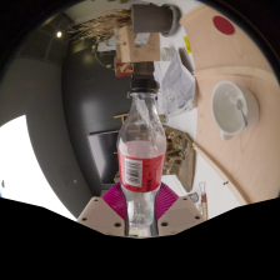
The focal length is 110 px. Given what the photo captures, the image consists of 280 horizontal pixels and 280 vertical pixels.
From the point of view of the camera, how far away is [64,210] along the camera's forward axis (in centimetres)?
127.7

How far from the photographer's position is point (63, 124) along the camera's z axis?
2.134 m

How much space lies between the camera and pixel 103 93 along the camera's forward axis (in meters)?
2.159

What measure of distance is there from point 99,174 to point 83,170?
0.523 meters

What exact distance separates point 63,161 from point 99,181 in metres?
1.286

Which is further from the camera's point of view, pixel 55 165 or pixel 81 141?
pixel 81 141

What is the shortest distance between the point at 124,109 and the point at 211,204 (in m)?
2.321

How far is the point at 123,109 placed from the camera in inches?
91.47

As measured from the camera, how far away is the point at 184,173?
0.471m

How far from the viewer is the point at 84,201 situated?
2373 mm

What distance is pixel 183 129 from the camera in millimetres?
518

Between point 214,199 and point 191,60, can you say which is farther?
point 191,60

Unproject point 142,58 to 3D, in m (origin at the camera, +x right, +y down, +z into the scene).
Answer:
(0.016, -0.546, 0.582)

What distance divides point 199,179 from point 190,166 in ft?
0.229

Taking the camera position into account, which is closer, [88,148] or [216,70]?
[216,70]

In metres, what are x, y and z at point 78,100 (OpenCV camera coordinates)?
(-1.464, -0.907, 2.135)

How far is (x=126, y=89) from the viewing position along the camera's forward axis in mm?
2185
